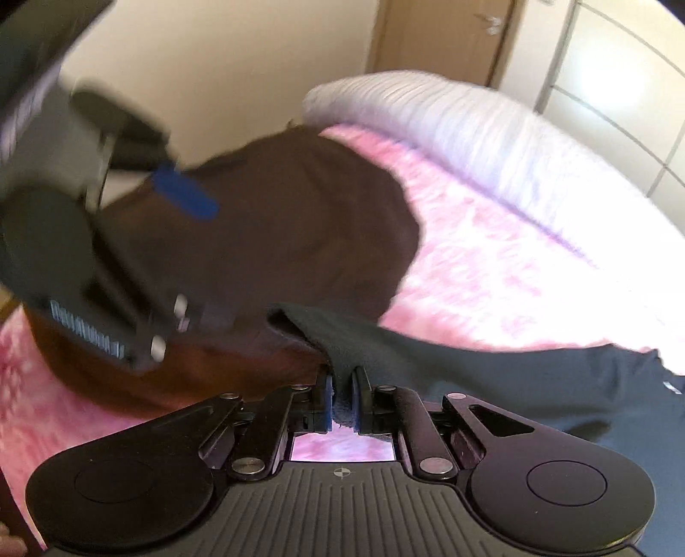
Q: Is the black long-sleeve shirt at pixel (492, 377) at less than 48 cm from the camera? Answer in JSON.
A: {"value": true}
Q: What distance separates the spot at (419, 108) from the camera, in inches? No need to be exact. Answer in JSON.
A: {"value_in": 21}
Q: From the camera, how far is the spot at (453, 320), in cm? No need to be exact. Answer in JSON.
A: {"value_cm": 30}
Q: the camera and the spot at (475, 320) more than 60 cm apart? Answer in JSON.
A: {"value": false}
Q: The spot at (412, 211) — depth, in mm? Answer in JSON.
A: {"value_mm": 403}
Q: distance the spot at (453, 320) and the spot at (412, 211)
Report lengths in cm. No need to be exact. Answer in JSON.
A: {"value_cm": 17}
